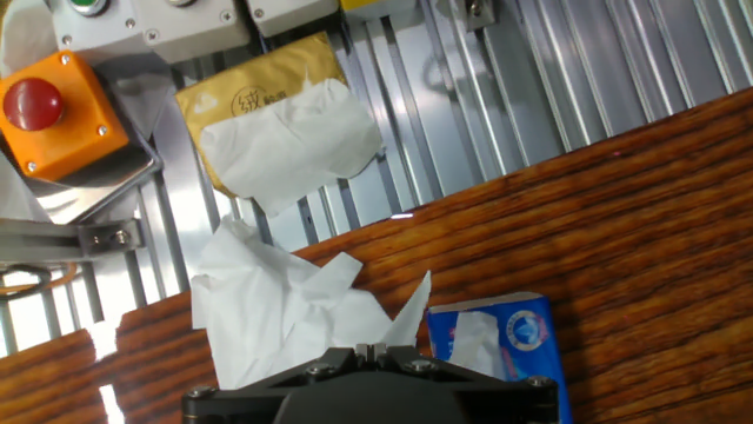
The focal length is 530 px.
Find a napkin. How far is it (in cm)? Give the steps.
Location: (304, 141)
Endpoints: (221, 180), (365, 108)
Size in pixels = √((365 - 221)² + (180 - 108)²) = 161 px
Real size ≈ 12.9 cm
Distance from the camera = focal length × real size / size in pixels = 530 × 12.9 / 161 = 42.5 cm
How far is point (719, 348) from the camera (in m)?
0.455
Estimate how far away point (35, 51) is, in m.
0.420
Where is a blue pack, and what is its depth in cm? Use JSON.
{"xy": [530, 351], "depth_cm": 41.1}
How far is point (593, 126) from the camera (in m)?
0.479
